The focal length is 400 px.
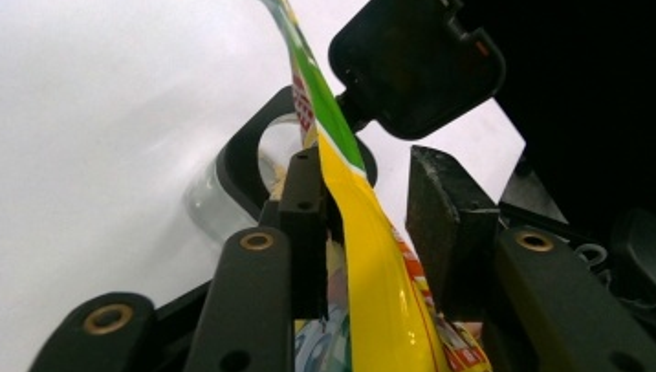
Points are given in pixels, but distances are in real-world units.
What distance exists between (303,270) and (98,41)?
237 millimetres

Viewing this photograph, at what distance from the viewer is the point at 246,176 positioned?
0.18 metres

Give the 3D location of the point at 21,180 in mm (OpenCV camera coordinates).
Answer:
(-159, -3, 205)

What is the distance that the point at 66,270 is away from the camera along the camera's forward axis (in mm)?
206

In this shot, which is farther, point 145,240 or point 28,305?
point 145,240

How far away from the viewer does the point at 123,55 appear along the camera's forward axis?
9.82 inches

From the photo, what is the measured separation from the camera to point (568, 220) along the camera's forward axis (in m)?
1.46

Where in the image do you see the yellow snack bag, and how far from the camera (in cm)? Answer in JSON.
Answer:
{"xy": [372, 292], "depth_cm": 7.9}

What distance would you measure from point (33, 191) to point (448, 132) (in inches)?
13.40

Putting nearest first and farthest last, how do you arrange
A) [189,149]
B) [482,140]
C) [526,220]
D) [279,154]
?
1. [189,149]
2. [279,154]
3. [482,140]
4. [526,220]

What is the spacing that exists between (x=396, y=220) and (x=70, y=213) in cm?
23.1

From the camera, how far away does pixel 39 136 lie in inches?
8.43

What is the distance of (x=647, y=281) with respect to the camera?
34.2cm

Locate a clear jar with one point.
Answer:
(217, 206)

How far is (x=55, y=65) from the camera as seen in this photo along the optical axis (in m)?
0.23

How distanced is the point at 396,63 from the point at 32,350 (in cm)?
22.6

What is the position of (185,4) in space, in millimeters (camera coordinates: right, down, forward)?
(-102, -131, 282)

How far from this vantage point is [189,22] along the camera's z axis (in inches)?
11.01

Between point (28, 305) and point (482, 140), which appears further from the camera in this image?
point (482, 140)
